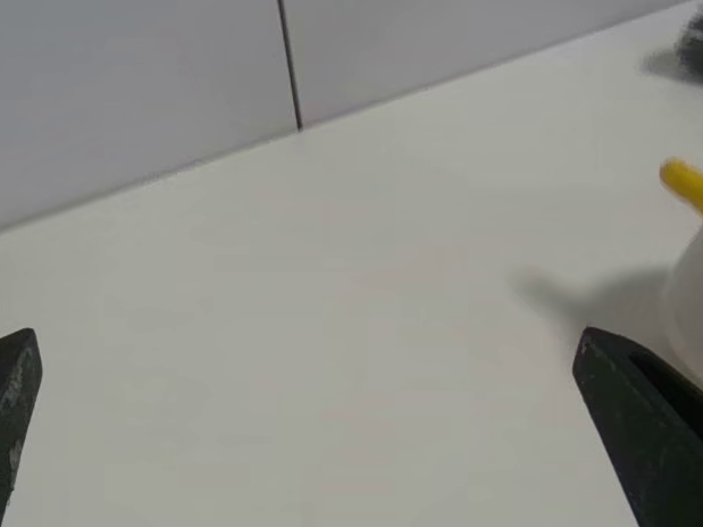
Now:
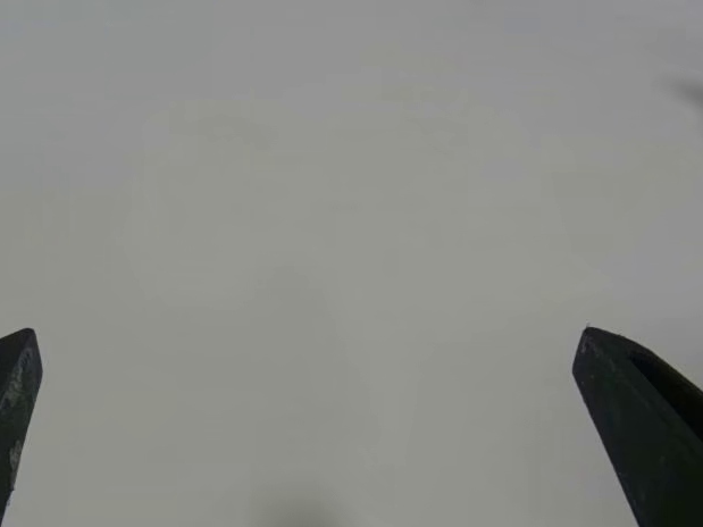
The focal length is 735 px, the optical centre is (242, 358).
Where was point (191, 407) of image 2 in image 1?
out of view
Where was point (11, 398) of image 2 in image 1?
on the gripper
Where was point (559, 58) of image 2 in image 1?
[406, 274]
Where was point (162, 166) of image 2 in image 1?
out of view
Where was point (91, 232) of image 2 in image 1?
out of view
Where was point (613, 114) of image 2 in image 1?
[471, 351]
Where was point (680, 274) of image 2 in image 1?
out of view
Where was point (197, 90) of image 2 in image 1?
[99, 446]
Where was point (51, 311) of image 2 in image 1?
out of view
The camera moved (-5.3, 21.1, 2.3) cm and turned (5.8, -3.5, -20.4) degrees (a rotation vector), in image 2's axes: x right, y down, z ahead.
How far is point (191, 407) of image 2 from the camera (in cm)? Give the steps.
In image 1: out of view, so can't triangulate
Estimated depth ~ 23.9 cm
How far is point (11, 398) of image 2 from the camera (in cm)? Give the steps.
In image 1: it moves with the camera, so can't triangulate
Estimated depth ~ 10.6 cm
